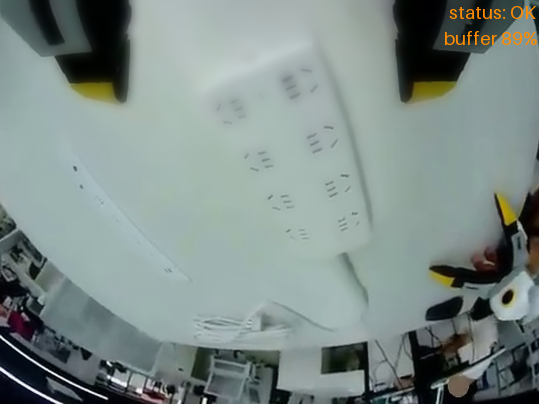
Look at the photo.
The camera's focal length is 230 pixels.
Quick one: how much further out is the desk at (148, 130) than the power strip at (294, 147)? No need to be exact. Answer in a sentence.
With the power strip at (294, 147) set to zero depth, the desk at (148, 130) sits at 30 millimetres.
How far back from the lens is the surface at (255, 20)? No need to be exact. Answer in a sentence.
The surface at (255, 20) is at a depth of 134 millimetres.
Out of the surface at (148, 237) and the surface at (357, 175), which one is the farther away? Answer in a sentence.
Of the surface at (148, 237) and the surface at (357, 175), the one sitting further away is the surface at (148, 237).
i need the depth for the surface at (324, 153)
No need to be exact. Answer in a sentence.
The camera sees the surface at (324, 153) at a depth of 174 millimetres.
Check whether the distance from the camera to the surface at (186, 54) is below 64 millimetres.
no
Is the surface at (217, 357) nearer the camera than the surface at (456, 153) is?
no
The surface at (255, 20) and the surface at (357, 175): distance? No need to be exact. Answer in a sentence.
In the real scene, the surface at (255, 20) and the surface at (357, 175) are separated by 152 millimetres, point to point.
